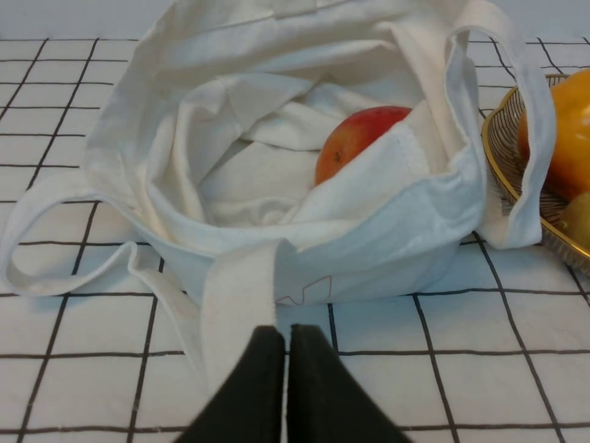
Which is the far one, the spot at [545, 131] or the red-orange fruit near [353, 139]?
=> red-orange fruit near [353, 139]
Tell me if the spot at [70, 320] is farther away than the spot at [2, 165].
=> No
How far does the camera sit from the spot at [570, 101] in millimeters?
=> 335
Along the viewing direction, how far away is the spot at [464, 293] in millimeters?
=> 308
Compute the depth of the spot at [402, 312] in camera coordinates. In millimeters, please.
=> 294
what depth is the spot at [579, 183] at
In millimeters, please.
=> 335
